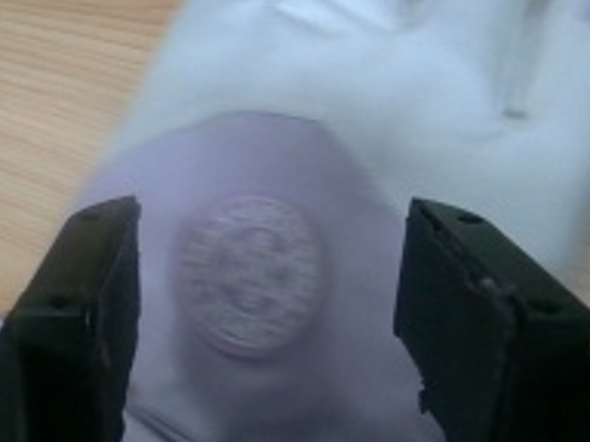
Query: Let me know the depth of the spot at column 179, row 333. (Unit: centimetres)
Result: Its depth is about 11.9cm.
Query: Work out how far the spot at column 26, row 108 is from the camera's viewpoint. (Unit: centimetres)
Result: It's about 18.6cm away.
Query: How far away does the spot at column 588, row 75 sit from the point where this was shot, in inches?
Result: Its depth is about 5.4in.
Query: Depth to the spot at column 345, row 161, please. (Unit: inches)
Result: It's roughly 4.9in from the lens.
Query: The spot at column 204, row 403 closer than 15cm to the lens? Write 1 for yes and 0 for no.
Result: 1
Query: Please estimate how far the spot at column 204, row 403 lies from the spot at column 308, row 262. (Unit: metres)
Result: I'd say 0.030m.
